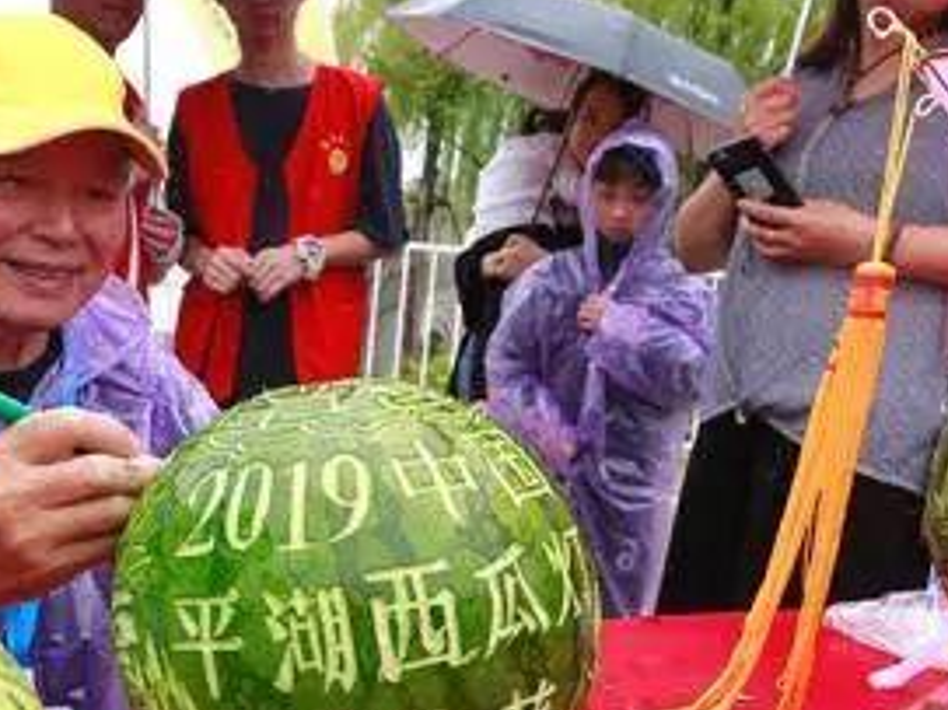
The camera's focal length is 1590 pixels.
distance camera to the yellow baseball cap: 1.19 meters.
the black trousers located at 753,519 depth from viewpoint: 1.78 meters.
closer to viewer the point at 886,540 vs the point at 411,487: The point at 411,487.
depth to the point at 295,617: 0.85 meters.
